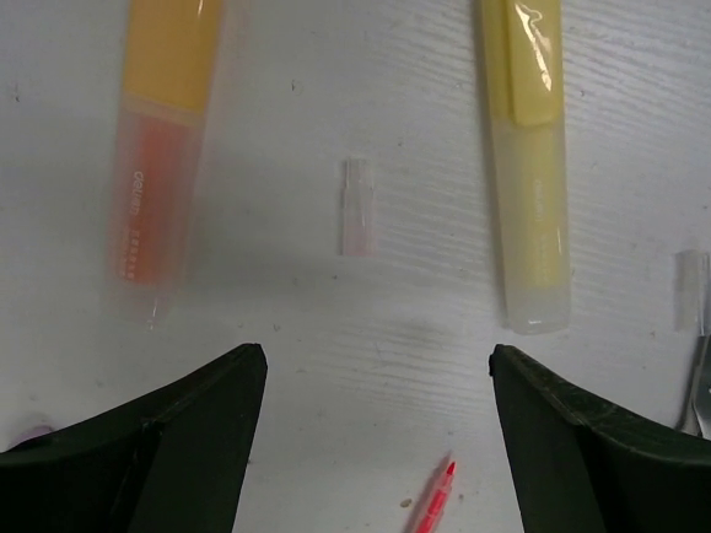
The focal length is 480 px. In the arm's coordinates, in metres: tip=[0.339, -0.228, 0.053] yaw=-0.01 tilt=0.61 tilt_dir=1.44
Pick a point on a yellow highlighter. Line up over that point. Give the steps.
Yellow highlighter: at (522, 30)
Spot straight below the gripper: (373, 319)
Offset right in the image ~ 0.046 m
Offset up in the image ~ 0.094 m
Image right, in the arm's axes = (cos(yaw), sin(yaw)) = (cos(-0.01), sin(-0.01)) = (1.000, -0.010)
Image up, in the arm's axes = (-sin(yaw), cos(yaw)) = (0.010, 1.000)
Move = offset right * image right + offset up * image up = 0.046 * (1.000, -0.010) + 0.094 * (0.010, 1.000) = (0.047, 0.094) m
Target = tip + move = (0.339, -0.228) + (0.047, 0.094) = (0.386, -0.134) m
Length of the move = sqrt(0.047**2 + 0.094**2) = 0.105 m
Lined up before the move (within 0.02 m)? 0.105 >= 0.02, so no
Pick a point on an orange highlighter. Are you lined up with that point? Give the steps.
Orange highlighter: at (173, 33)
Spot straight below the gripper: (373, 319)
Offset right in the image ~ -0.055 m
Offset up in the image ~ 0.093 m
Image right, in the arm's axes = (cos(yaw), sin(yaw)) = (cos(-0.01), sin(-0.01)) = (1.000, -0.010)
Image up, in the arm's axes = (-sin(yaw), cos(yaw)) = (0.010, 1.000)
Move = offset right * image right + offset up * image up = -0.055 * (1.000, -0.010) + 0.093 * (0.010, 1.000) = (-0.054, 0.094) m
Target = tip + move = (0.339, -0.228) + (-0.054, 0.094) = (0.285, -0.134) m
Length of the move = sqrt((-0.054)**2 + 0.094**2) = 0.108 m
Lined up (within 0.02 m)? 0.108 >= 0.02, so no
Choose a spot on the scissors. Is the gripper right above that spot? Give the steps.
Scissors: at (710, 377)
Spot straight below the gripper: (373, 319)
Offset right in the image ~ 0.139 m
Offset up in the image ~ -0.030 m
Image right, in the arm's axes = (cos(yaw), sin(yaw)) = (cos(-0.01), sin(-0.01)) = (1.000, -0.010)
Image up, in the arm's axes = (-sin(yaw), cos(yaw)) = (0.010, 1.000)
Move = offset right * image right + offset up * image up = 0.139 * (1.000, -0.010) + (-0.030) * (0.010, 1.000) = (0.139, -0.031) m
Target = tip + move = (0.339, -0.228) + (0.139, -0.031) = (0.478, -0.259) m
Length of the move = sqrt(0.139**2 + (-0.031)**2) = 0.142 m
Lined up (within 0.02 m)? 0.142 >= 0.02, so no
